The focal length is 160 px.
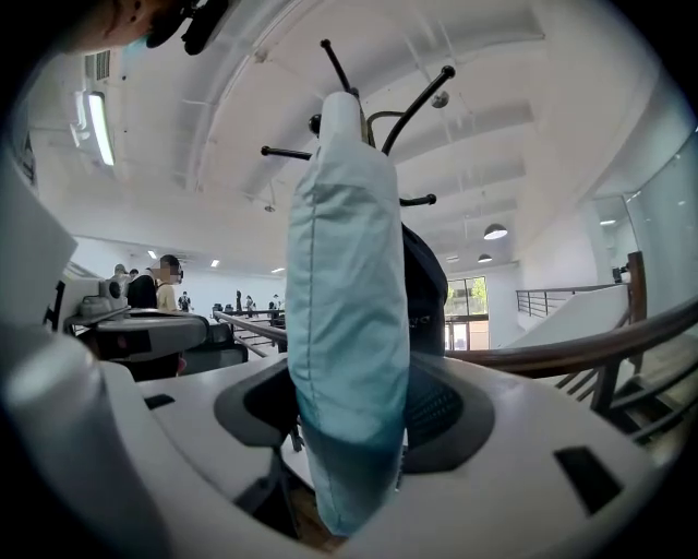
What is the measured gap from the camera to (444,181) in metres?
3.092

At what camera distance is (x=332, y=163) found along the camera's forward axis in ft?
0.211

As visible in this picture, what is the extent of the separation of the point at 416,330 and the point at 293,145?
3202 millimetres

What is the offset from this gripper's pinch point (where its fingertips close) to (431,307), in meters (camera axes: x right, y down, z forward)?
(0.115, -0.009, 0.105)

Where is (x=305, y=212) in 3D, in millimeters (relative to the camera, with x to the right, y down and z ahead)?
(-19, -26, 65)

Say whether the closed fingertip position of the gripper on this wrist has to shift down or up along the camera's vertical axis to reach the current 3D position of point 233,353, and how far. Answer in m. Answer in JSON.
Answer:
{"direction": "down", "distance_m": 0.469}

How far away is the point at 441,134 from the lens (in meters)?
2.081

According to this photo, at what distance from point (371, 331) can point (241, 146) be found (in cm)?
341.6

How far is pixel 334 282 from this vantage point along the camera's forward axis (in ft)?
0.202

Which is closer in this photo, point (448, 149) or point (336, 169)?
point (336, 169)

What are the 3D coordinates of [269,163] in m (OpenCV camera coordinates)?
(-1.512, -2.059, 2.502)

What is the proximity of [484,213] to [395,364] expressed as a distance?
18.109ft

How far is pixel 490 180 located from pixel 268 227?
5792mm

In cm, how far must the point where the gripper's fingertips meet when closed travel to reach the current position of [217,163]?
370.4

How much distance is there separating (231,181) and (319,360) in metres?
4.073

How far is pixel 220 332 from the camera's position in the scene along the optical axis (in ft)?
2.987

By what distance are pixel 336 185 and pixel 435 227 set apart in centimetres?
545.2

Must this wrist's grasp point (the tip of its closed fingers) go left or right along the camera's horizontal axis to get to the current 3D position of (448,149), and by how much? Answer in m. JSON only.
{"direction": "right", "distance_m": 1.756}

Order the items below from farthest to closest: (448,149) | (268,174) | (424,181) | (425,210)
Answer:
(425,210), (424,181), (268,174), (448,149)

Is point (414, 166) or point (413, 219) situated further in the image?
point (413, 219)

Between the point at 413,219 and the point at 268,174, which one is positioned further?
the point at 413,219

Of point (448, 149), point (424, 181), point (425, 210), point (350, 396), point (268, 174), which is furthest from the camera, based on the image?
point (425, 210)

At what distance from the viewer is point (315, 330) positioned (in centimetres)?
6.0

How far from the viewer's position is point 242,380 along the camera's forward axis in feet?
0.158

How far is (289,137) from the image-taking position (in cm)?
207.1

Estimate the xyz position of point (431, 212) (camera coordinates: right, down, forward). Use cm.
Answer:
(215.2, -172.2, 409.6)

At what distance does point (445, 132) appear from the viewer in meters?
2.023
